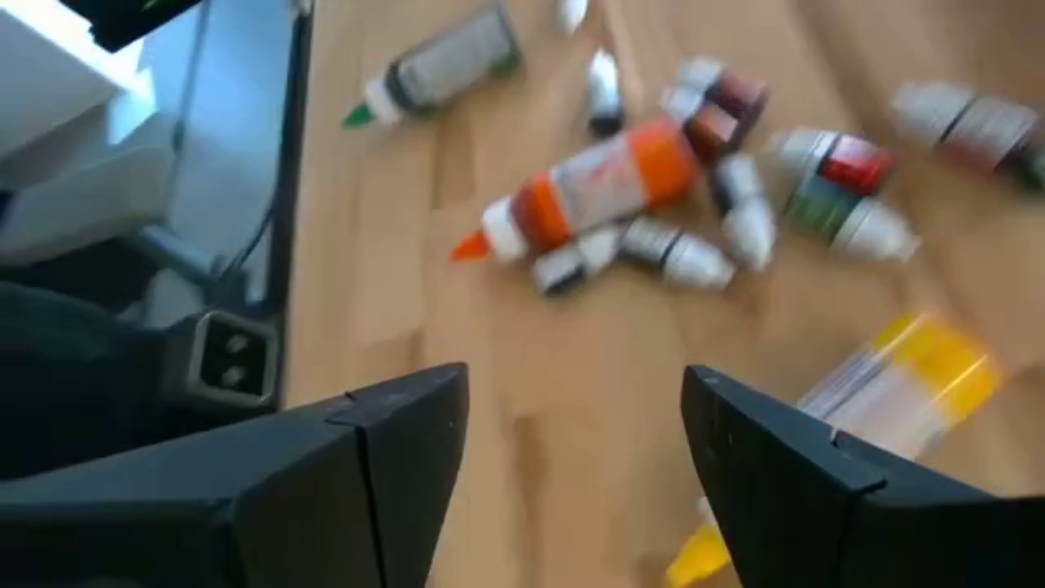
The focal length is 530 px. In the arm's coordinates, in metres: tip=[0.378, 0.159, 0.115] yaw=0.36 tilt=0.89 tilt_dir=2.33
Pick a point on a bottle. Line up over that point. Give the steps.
Bottle: pixel (474, 51)
Going straight down, the gripper lands at: (693, 458)
Gap right in the image: about -0.086 m
Gap up in the image: about 0.224 m
Image right, in the arm's axes = (cos(yaw), sin(yaw)) = (cos(0.36), sin(0.36)) = (0.936, 0.352)
Image up, in the arm's axes = (-sin(yaw), cos(yaw)) = (-0.352, 0.936)
Move = gap right * image right + gap up * image up = -0.086 * (0.936, 0.352) + 0.224 * (-0.352, 0.936) = (-0.159, 0.179) m
New position = tip + move = (0.378, 0.159) + (-0.159, 0.179) = (0.219, 0.338) m
Length of the move = sqrt((-0.159)^2 + 0.179^2) = 0.239 m
Lined up before moving (within 0.02 m)? 0.239 >= 0.02, so no
